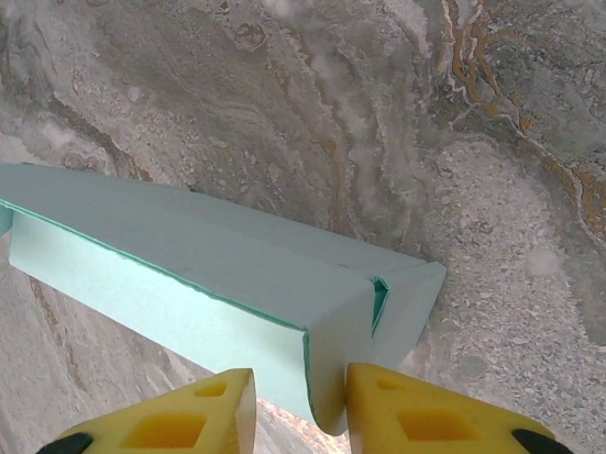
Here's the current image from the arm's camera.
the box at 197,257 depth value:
10.4 cm
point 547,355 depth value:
17.9 cm
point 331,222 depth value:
22.3 cm
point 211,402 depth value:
7.4 cm
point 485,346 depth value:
18.9 cm
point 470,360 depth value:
19.1 cm
